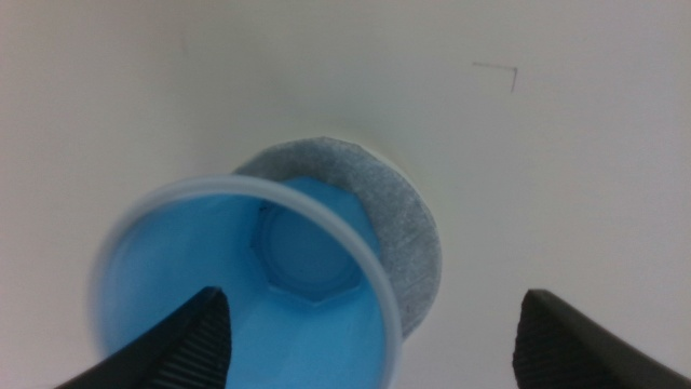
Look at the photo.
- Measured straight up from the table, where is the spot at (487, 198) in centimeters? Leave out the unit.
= 0.0
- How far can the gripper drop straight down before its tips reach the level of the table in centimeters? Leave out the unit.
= 6.4
